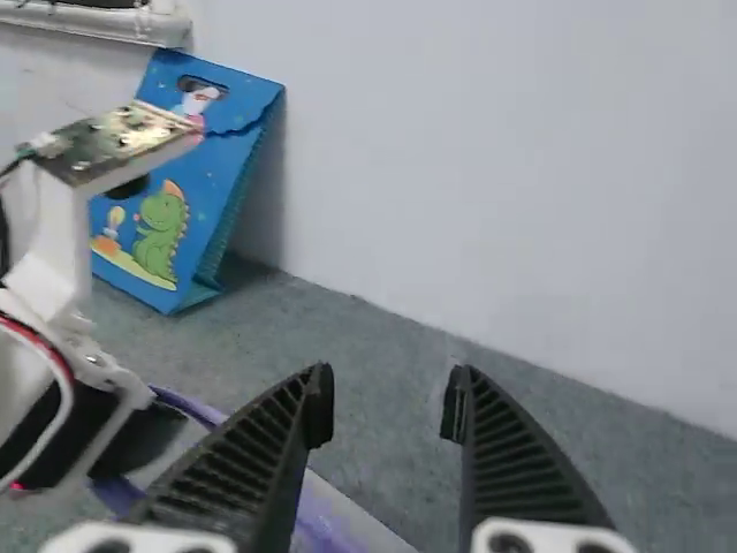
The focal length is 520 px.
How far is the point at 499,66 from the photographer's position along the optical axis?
0.411 m

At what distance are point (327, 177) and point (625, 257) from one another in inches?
11.54

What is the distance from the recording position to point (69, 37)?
64.4 centimetres

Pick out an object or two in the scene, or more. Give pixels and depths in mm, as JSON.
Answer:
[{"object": "blue gift bag", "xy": [174, 186], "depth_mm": 540}]

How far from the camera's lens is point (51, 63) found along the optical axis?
2.240 feet

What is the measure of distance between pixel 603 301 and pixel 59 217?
0.419 metres

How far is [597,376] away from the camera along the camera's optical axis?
0.480m

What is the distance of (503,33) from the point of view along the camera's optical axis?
401 millimetres

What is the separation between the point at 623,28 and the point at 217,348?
0.425 m

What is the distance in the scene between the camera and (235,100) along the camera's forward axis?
52.2 centimetres

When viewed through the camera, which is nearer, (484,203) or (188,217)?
(484,203)

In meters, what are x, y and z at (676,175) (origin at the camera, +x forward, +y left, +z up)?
(0.379, -0.216, 0.074)

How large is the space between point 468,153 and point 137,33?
379 mm

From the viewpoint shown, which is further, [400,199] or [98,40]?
[98,40]

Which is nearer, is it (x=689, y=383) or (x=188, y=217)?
(x=689, y=383)

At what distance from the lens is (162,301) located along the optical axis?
1.746 ft

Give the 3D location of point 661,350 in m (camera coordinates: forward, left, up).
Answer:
(0.441, -0.238, -0.062)

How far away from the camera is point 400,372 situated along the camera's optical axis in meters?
0.483
